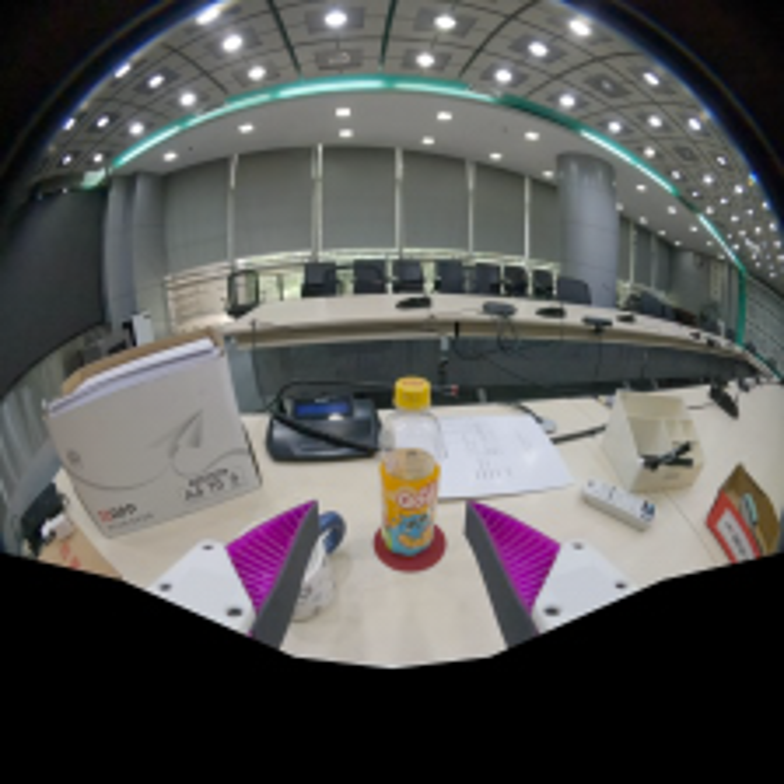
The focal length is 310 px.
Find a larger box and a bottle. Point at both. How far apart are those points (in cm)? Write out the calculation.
Larger box: at (152, 435), depth: about 28.9 cm
Bottle: at (411, 446), depth: about 26.0 cm
Gap in the image plane: about 31.6 cm
Depth gap = 28.9 - 26.0 = 2.9 cm
Distance = sqrt(gap in the image plane^2 + depth gap^2) = sqrt(31.6^2 + 2.9^2) = 31.7 cm
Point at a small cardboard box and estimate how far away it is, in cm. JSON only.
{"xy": [642, 425], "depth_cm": 41.6}
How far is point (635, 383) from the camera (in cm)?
237.4
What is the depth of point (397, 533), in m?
0.31
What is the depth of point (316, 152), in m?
3.65
